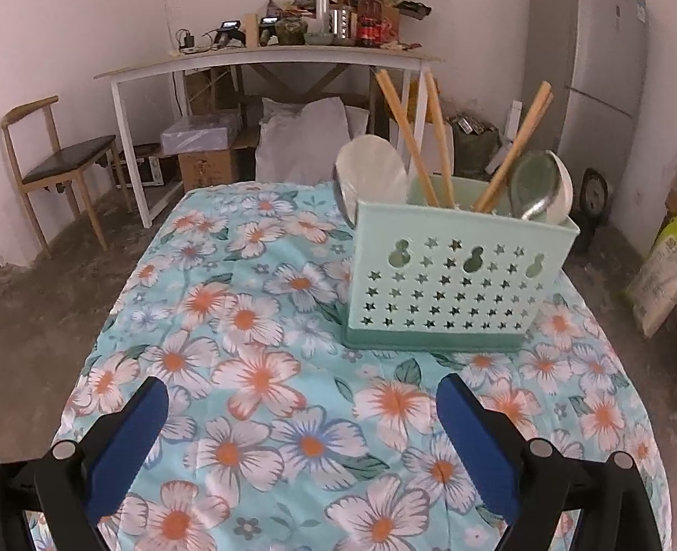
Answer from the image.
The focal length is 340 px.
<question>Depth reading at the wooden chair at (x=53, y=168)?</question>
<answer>Approximately 948 mm.</answer>
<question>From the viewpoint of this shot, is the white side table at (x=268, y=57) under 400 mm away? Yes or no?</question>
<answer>No</answer>
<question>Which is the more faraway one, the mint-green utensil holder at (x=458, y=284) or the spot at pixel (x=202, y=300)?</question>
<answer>Probably the spot at pixel (x=202, y=300).</answer>
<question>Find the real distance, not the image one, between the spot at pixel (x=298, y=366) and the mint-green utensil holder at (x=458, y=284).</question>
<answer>Estimated: 144 mm.</answer>
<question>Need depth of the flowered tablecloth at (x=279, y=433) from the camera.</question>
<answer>224 mm from the camera.</answer>
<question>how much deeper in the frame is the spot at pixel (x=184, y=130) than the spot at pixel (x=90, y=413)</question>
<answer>Around 1004 mm deeper.</answer>
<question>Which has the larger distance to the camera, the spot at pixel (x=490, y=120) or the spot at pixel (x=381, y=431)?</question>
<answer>The spot at pixel (x=490, y=120), by depth.</answer>
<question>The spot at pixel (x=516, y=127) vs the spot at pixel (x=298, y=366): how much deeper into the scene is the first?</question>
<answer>Depth difference is 1636 mm.</answer>
